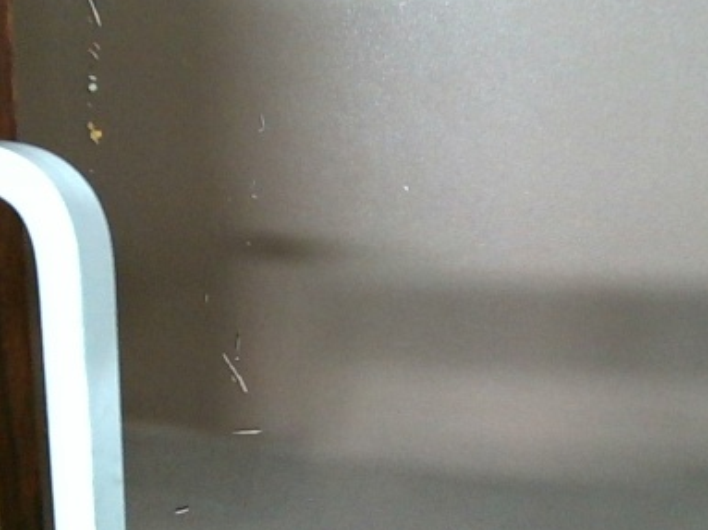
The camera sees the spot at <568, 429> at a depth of 24.5 cm.
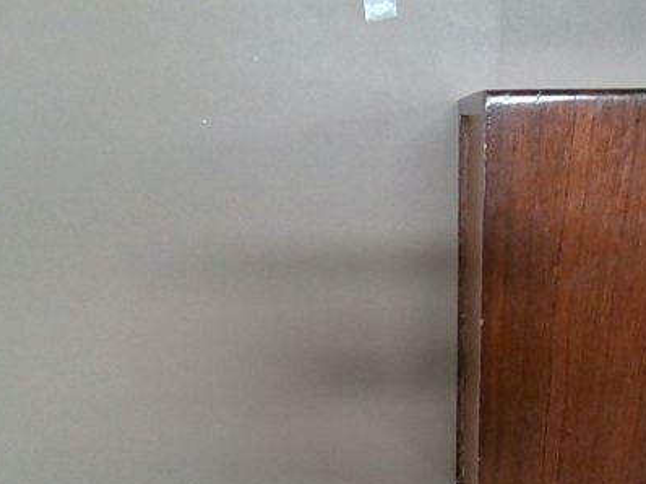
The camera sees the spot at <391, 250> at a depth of 52.0 cm.
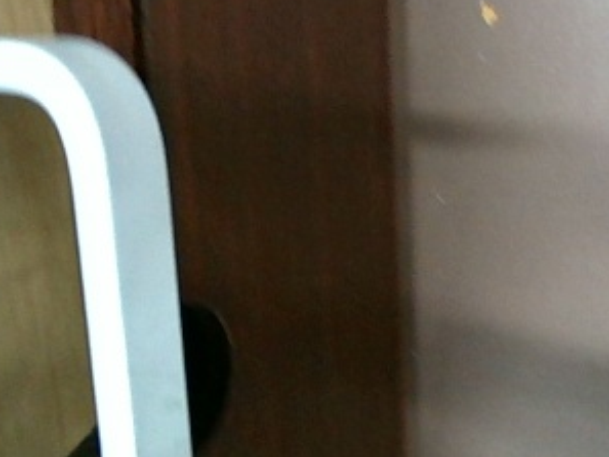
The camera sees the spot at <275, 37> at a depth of 19.8 cm.
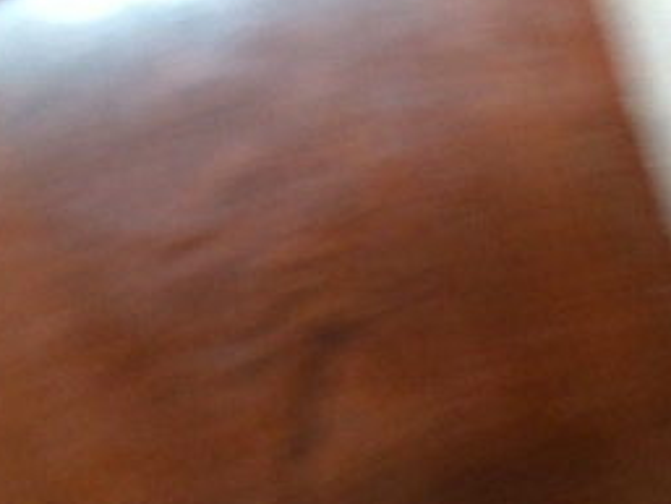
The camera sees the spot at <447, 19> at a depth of 26.2 cm.
